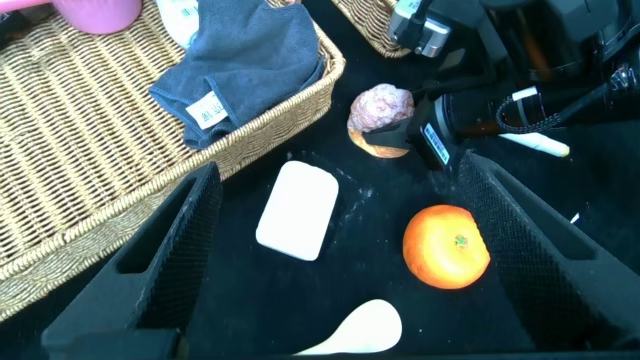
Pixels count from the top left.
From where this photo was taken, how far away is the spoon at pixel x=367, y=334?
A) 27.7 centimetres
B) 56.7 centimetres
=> A
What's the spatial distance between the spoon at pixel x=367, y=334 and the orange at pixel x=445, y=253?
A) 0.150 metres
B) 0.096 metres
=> B
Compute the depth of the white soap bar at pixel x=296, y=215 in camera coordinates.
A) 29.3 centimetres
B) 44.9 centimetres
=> A
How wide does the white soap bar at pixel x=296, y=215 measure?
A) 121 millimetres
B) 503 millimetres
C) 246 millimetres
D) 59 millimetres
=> D
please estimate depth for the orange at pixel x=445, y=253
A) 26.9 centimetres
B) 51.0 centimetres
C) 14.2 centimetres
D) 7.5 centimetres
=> A
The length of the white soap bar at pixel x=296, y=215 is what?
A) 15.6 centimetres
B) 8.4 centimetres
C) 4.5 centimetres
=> B
